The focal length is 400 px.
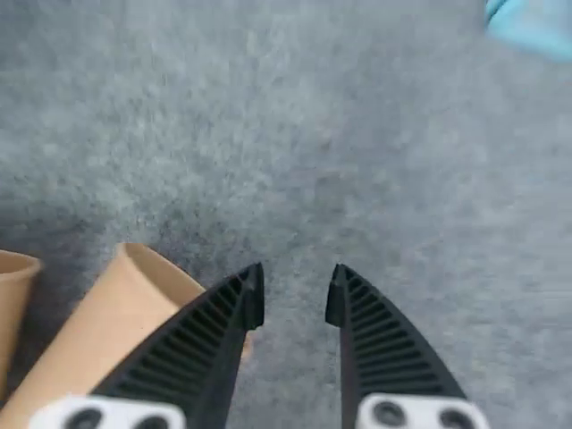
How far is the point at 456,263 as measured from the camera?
0.891 feet

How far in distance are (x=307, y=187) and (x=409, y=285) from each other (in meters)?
0.09

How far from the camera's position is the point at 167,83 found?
8.94 inches

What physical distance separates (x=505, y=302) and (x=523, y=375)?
51mm

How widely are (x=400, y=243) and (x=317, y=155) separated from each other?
7.8 centimetres

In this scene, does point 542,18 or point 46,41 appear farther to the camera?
point 542,18

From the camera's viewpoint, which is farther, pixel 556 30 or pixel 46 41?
pixel 556 30

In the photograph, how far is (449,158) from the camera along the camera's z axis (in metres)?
0.28

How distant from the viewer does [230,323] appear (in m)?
0.10

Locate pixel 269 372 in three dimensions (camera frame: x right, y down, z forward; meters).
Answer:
(-0.007, 0.089, 0.225)

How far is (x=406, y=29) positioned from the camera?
0.943 ft

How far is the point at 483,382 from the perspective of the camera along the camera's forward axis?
0.27m

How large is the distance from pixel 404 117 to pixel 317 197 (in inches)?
3.41

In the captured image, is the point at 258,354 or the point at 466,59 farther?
the point at 466,59

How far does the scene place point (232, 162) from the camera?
0.23 meters

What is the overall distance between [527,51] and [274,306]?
286mm

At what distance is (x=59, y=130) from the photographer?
0.681 feet

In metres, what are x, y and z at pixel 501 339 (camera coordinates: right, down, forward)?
(0.149, 0.087, 0.276)

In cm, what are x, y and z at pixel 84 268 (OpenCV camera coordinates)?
(-9.9, 2.9, 20.4)

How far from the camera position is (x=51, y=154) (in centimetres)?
20.5

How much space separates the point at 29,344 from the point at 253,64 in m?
0.19
